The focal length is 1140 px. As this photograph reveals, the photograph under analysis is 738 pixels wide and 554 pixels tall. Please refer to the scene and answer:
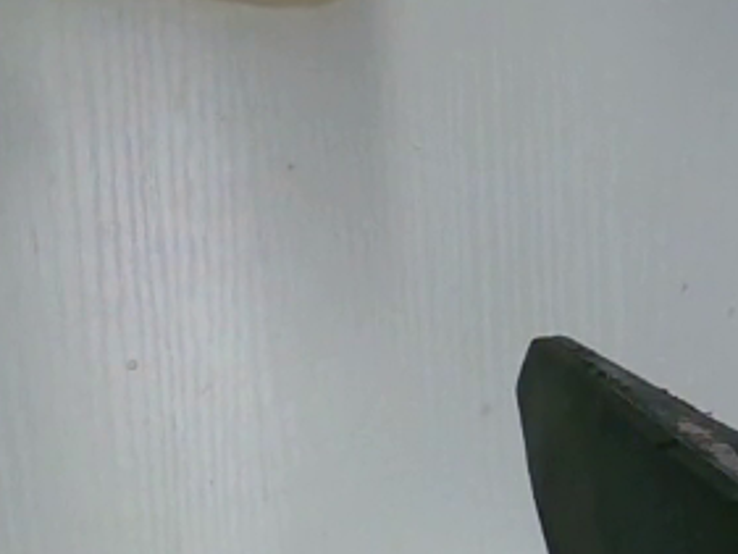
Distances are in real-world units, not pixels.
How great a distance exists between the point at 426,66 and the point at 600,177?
6.3 cm

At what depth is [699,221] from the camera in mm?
334

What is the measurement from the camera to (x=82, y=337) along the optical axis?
0.26 m

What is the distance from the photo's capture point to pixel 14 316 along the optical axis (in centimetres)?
24.6

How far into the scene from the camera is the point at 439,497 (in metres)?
0.32

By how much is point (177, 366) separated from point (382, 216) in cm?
6.3

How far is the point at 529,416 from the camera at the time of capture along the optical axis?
0.15 m

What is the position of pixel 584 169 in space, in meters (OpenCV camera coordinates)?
(0.055, -0.029, 0.311)

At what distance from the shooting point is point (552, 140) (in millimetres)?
304

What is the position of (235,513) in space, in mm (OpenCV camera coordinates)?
(-35, 59, 286)

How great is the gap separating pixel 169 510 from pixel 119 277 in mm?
62

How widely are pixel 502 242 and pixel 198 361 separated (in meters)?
0.09

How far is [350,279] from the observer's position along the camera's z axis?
285 mm

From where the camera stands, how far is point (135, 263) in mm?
256

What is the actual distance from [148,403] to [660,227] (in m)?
0.15

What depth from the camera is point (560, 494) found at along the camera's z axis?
0.455 feet

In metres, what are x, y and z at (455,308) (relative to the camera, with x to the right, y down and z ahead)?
(0.021, 0.008, 0.302)
